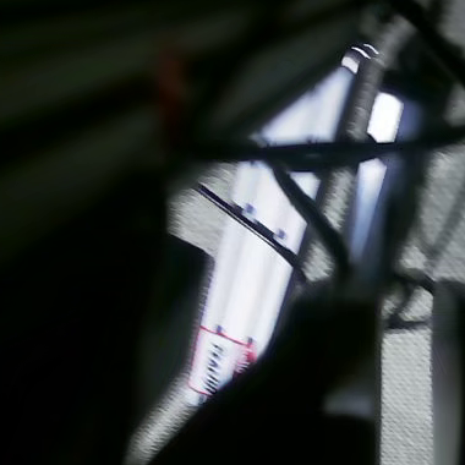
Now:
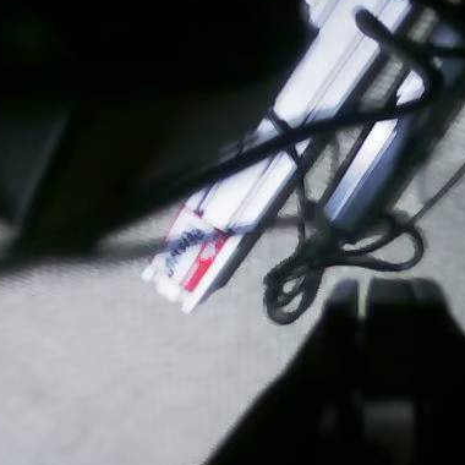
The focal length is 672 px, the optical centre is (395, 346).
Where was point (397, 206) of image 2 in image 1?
[403, 263]
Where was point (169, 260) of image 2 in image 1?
[205, 378]
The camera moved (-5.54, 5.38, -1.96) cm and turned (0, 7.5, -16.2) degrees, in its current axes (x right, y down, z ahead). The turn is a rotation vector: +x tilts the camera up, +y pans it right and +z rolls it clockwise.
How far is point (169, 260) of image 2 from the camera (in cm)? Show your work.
In image 1: (205, 378)
Lens distortion: small
With the camera's turn undone = (205, 378) rotated by (0, -7.5, 16.2) degrees = (105, 310)
Parallax in x = 105 − 169 = -64 px
Pixels from centre = 105 − 395 = -290 px
Depth = (focal length × move right − pixels from centre × move ahead) ÷ parallax = (672 × (-5.54) − (-290) × (-1.96)) ÷ (-64) = (-3722.88 − 568.4) ÷ (-64) = -4291.28 ÷ (-64) = 67.1 cm
